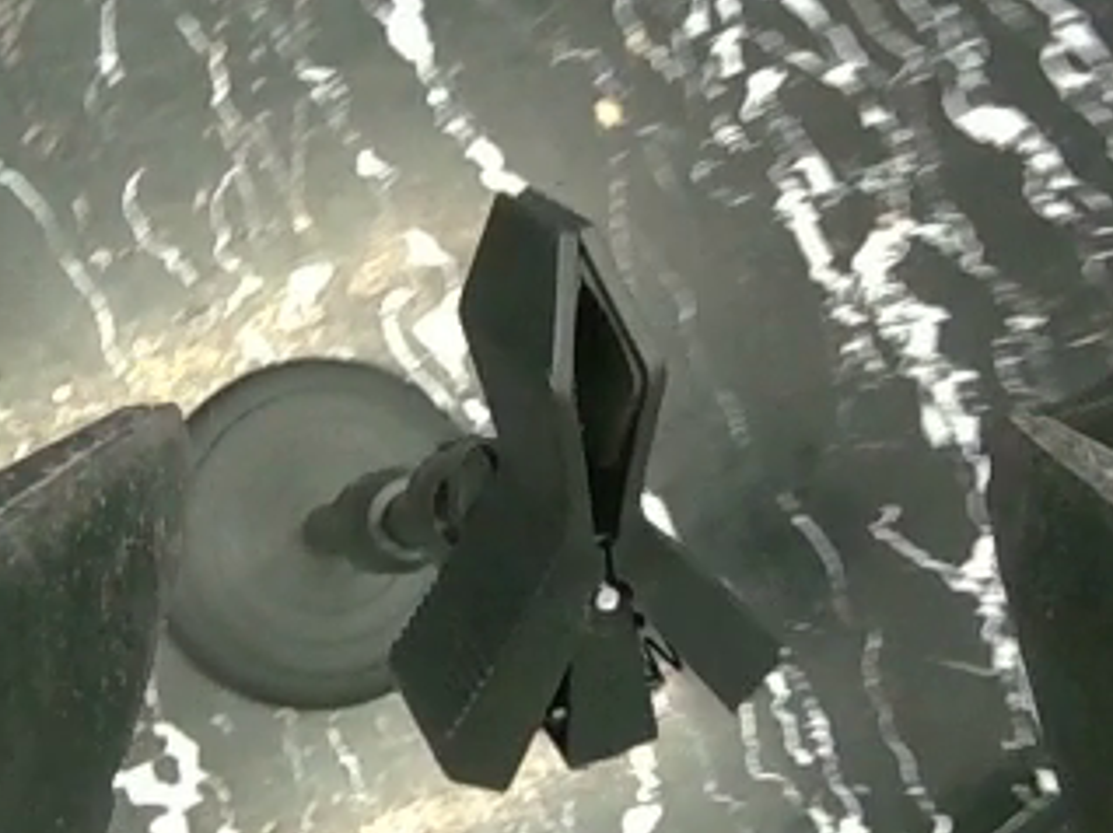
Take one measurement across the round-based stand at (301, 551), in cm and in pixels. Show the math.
True size: about 10.7 cm
Opposite edges: (273, 700), (337, 363)
Size in the image = sqrt((337 - 273)^2 + (700 - 363)^2) = 343 px
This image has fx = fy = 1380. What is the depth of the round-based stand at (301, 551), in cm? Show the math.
Distance = focal length * true size / size in the image = 1380 * 10.7 / 343 = 43.0 cm
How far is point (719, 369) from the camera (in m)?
0.496
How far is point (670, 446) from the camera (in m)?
0.484
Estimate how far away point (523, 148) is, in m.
0.487
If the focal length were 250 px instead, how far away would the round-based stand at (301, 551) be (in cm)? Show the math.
Distance = focal length * true size / size in the image = 250 * 10.7 / 343 = 7.8 cm
